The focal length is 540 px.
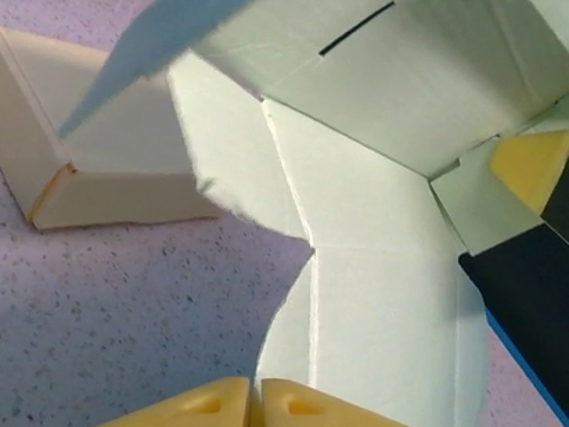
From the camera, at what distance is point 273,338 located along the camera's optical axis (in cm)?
10.7

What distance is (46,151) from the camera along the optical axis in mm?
239

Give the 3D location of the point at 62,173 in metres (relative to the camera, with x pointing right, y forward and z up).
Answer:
(-0.100, 0.235, 0.018)

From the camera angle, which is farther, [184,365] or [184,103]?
[184,365]

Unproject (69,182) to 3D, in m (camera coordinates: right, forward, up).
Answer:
(-0.097, 0.237, 0.014)

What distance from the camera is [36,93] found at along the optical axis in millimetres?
253

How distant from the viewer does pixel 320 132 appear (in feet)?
0.51

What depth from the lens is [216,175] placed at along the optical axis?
0.09m

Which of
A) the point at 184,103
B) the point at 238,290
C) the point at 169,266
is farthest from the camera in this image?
the point at 238,290

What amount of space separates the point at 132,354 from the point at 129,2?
37.9cm

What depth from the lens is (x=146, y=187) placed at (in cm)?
28.1

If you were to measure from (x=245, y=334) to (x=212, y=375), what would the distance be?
42 millimetres

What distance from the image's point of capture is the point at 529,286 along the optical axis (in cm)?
60.7

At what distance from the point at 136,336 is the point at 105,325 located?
0.02m

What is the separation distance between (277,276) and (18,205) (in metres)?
0.18

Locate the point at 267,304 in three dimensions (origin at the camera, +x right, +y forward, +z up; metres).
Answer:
(-0.011, 0.342, -0.057)

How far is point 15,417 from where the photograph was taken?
19.2 centimetres

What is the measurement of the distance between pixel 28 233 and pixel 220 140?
0.19 metres

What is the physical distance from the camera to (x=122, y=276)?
273 millimetres

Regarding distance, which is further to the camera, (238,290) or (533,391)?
(533,391)

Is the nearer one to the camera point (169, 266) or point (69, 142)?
point (69, 142)

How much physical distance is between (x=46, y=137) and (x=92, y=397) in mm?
116

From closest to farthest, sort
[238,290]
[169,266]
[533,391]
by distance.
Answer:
[169,266] < [238,290] < [533,391]
